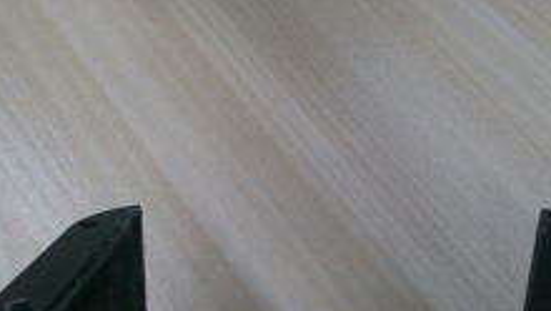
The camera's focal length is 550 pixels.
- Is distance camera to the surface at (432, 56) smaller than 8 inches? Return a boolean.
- true
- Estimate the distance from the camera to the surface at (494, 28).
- approximately 6.0 inches
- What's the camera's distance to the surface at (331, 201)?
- approximately 5.3 inches
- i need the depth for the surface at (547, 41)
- approximately 5.9 inches
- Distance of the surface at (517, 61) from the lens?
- approximately 5.8 inches
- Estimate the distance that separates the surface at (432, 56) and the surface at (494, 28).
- approximately 0.8 inches
